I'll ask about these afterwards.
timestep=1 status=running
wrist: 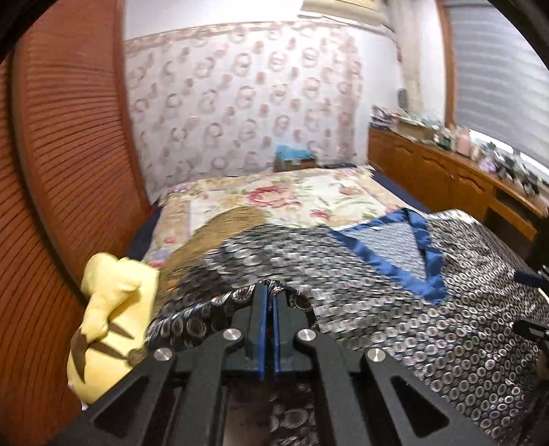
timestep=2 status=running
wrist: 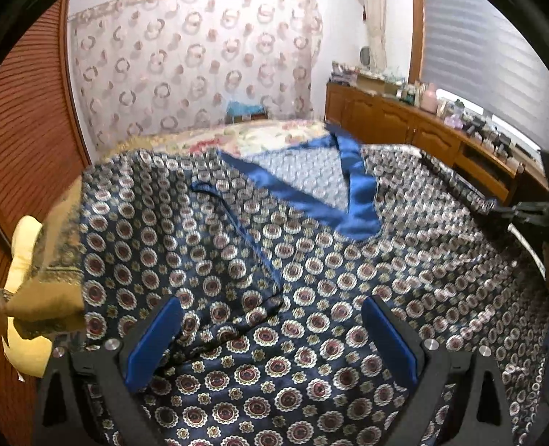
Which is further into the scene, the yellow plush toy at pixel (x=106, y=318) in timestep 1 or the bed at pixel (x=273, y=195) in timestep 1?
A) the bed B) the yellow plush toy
A) the bed

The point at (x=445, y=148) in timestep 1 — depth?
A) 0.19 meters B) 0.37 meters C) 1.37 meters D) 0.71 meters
C) 1.37 meters

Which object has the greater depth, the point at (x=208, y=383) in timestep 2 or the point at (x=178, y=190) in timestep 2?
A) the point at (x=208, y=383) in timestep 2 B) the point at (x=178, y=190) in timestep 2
B) the point at (x=178, y=190) in timestep 2

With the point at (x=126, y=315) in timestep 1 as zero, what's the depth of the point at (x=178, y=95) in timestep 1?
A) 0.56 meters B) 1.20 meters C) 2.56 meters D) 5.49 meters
B) 1.20 meters

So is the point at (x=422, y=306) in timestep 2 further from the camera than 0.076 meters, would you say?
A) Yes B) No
A) Yes

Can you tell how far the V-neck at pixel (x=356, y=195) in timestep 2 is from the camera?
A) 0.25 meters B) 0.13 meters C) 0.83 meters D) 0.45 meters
A) 0.25 meters

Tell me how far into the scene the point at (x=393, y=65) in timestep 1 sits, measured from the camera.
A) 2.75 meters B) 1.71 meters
B) 1.71 meters

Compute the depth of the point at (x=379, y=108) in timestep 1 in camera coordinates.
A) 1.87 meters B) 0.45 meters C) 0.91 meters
A) 1.87 meters

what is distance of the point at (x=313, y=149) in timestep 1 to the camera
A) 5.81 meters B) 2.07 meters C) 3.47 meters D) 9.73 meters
B) 2.07 meters

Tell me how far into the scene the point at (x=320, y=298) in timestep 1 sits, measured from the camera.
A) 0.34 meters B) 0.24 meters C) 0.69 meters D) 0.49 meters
B) 0.24 meters

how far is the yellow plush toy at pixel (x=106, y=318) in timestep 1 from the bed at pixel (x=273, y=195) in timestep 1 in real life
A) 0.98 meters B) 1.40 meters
A) 0.98 meters

